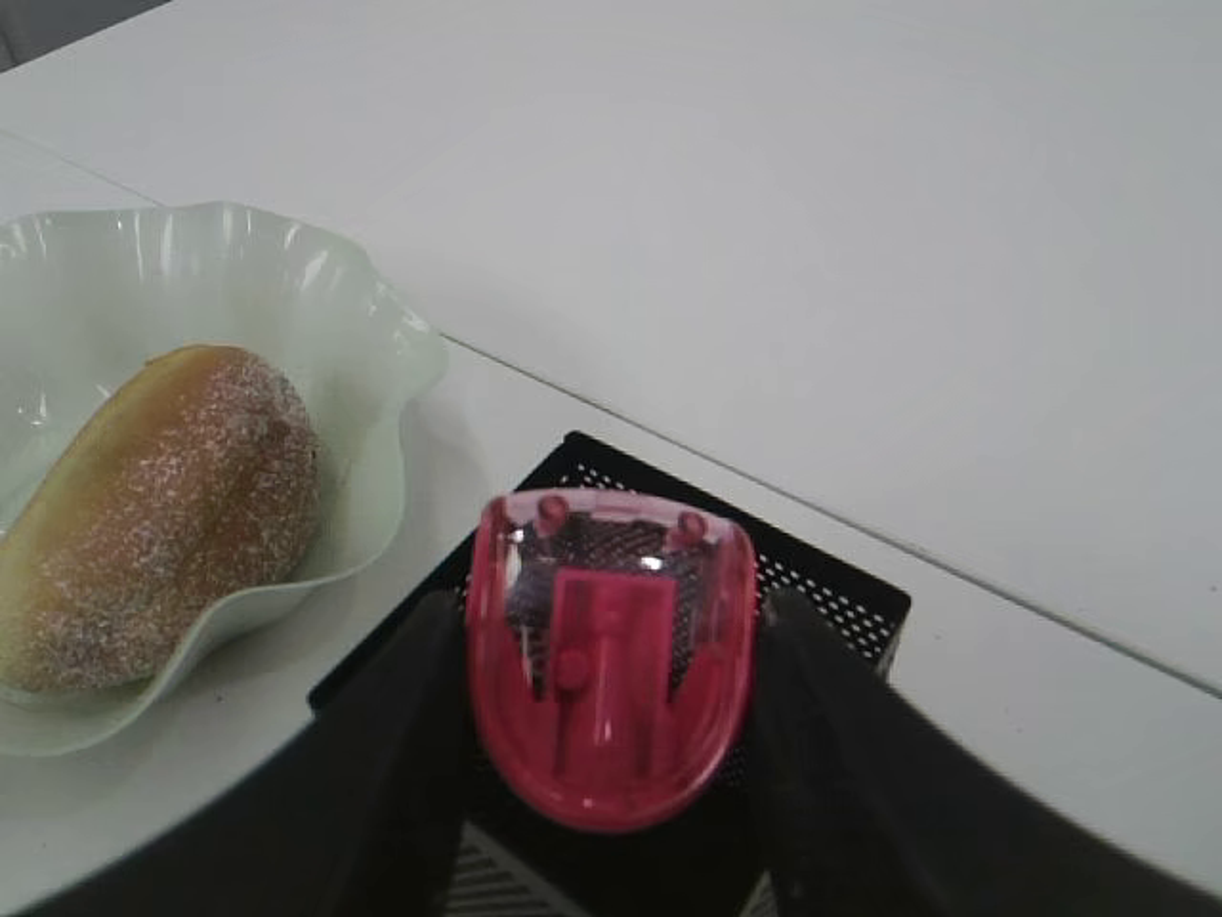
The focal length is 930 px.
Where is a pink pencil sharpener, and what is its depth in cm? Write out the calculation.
Pixel: (611, 660)
Edges: (598, 831), (618, 492)
Apparent size = √((618 − 598)² + (831 − 492)²) = 340 px
True size ≈ 3.9 cm
Distance = focal length × true size ÷ apparent size = 930 × 3.9 ÷ 340 = 10.7 cm
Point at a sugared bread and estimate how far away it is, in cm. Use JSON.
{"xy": [153, 507], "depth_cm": 24.3}
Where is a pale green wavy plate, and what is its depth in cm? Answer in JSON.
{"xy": [363, 363], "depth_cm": 32.5}
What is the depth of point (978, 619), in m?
0.277
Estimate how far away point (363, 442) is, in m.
0.296
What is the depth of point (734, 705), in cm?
11.1
